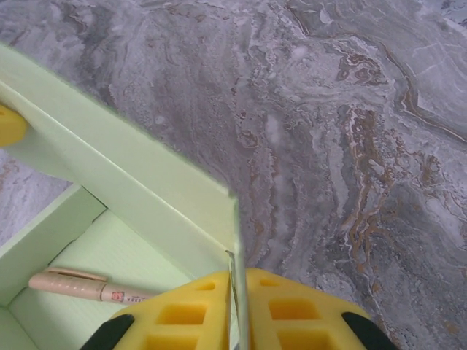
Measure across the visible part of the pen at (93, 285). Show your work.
Real size ≈ 1.8 cm
Endpoints: (91, 299), (96, 275)
Size in pixels = √((96 − 91)² + (299 − 275)²) = 25 px
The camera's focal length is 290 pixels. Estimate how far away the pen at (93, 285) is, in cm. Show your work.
Distance = focal length × real size ÷ size in pixels = 290 × 1.8 ÷ 25 = 20.9 cm
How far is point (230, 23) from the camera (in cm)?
35.4
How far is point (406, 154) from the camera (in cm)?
24.6
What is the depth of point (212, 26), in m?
0.355
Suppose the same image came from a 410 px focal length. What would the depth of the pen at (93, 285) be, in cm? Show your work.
Distance = focal length × real size ÷ size in pixels = 410 × 1.8 ÷ 25 = 29.5 cm
